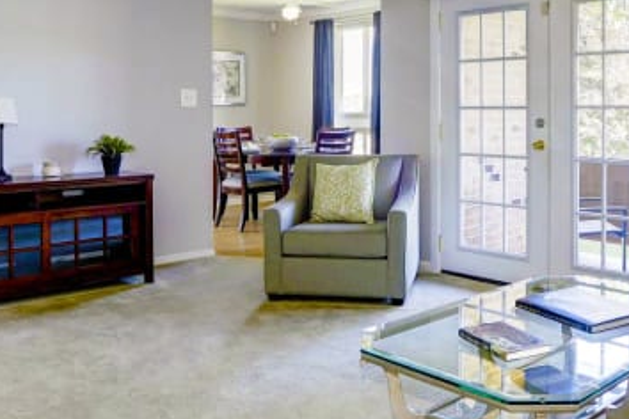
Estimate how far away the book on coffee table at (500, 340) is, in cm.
209.4
